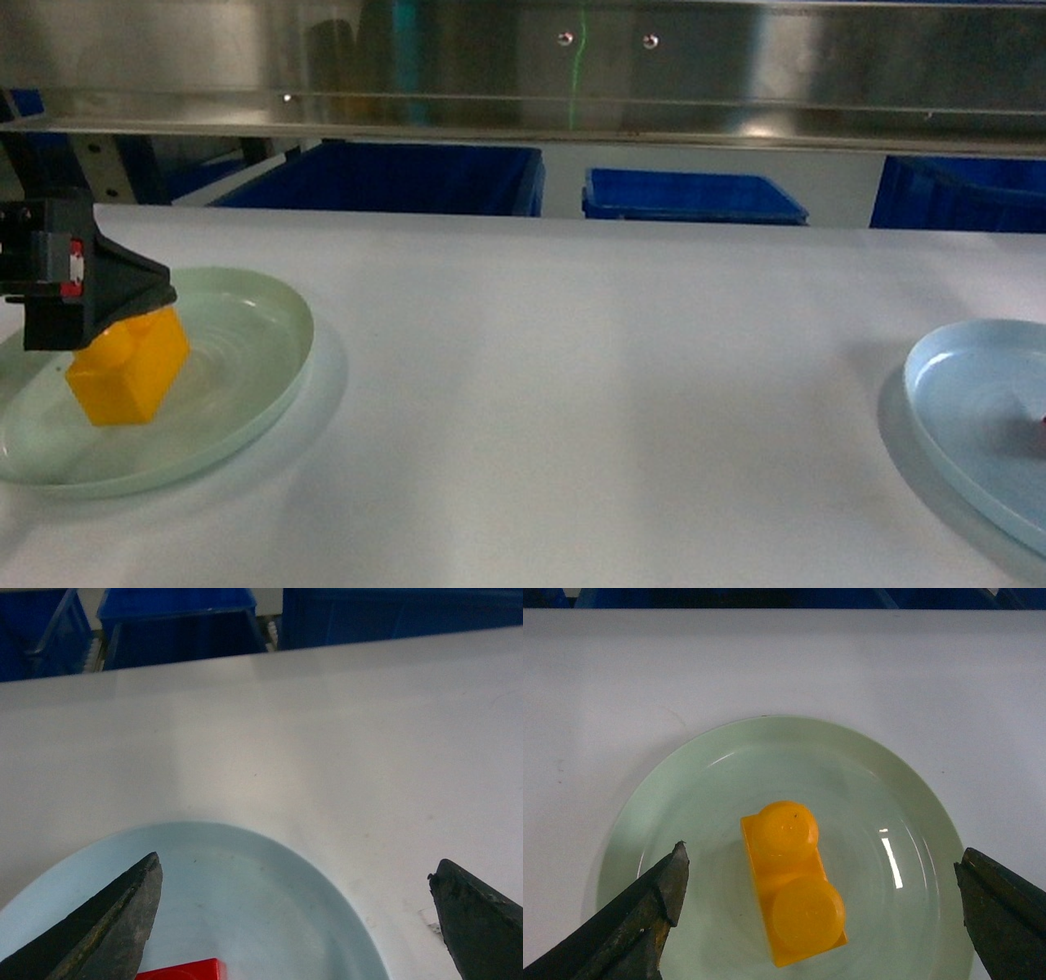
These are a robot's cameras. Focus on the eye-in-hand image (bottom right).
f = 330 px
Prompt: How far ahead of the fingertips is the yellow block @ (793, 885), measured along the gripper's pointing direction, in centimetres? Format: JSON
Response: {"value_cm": 1.3}

